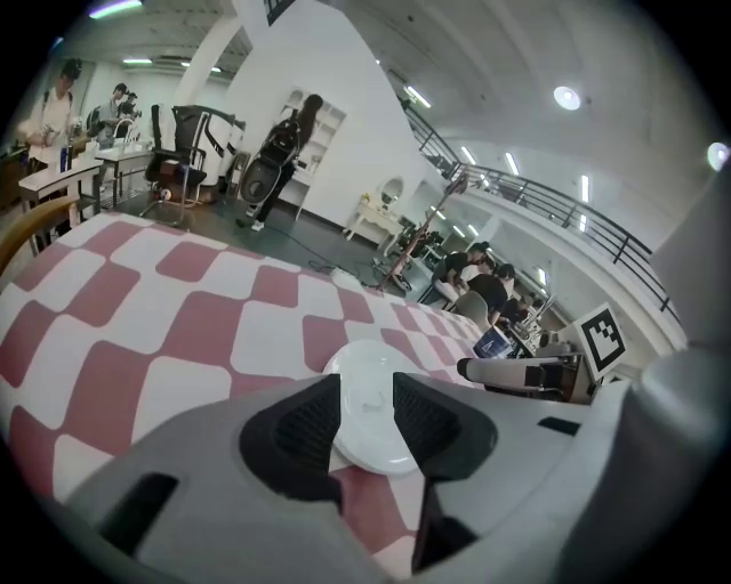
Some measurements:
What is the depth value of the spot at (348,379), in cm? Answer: about 18.0 centimetres
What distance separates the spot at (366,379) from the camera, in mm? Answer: about 192 millimetres
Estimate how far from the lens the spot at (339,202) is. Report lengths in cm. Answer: about 314.0 centimetres
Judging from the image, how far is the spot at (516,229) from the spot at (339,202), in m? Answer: about 3.985 metres
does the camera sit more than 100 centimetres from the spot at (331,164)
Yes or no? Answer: yes
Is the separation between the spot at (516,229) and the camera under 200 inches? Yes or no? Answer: yes
